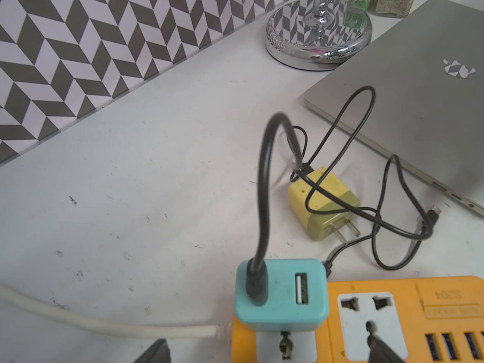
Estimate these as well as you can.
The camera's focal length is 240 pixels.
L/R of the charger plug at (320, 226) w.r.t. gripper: right
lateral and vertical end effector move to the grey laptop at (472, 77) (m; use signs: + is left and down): (-0.237, -0.089)
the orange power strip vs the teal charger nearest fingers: teal charger
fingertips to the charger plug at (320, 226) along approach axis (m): 0.091
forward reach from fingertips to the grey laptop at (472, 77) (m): 0.224
